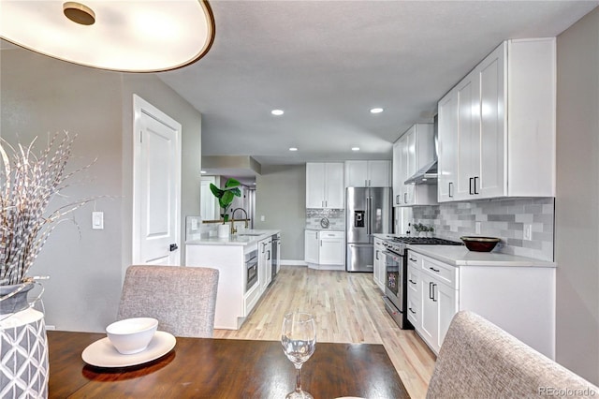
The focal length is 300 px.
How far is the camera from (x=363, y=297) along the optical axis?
4.42 metres

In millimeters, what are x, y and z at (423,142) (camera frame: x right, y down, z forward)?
(1571, -717, 3840)

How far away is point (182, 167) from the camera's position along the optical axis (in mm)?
3061

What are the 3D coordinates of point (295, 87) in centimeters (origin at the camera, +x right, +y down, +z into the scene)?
(-4, -102, 277)

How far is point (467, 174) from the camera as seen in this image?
2549 millimetres

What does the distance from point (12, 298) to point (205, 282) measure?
745 millimetres

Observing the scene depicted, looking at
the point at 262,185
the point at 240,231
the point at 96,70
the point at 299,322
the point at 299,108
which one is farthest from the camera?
the point at 262,185

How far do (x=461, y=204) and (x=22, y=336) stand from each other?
3513 millimetres

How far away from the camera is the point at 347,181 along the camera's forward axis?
6410mm

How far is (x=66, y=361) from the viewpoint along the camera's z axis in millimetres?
976

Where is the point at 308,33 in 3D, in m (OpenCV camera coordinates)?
(0.06, -1.04, 1.90)

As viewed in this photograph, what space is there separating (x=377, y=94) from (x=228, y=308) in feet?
8.69

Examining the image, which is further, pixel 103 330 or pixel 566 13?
pixel 103 330

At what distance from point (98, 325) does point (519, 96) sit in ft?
10.9

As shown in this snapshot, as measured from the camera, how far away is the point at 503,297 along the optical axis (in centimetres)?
209

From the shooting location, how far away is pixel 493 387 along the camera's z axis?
58 centimetres

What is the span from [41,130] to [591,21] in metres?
3.57

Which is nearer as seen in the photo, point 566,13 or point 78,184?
point 566,13

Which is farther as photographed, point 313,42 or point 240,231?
point 240,231

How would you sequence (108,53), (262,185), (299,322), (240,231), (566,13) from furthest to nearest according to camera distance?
(262,185) > (240,231) > (566,13) > (108,53) > (299,322)

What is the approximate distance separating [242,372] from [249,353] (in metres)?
0.13

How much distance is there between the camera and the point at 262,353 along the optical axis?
1054 millimetres

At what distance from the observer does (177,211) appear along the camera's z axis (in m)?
2.88
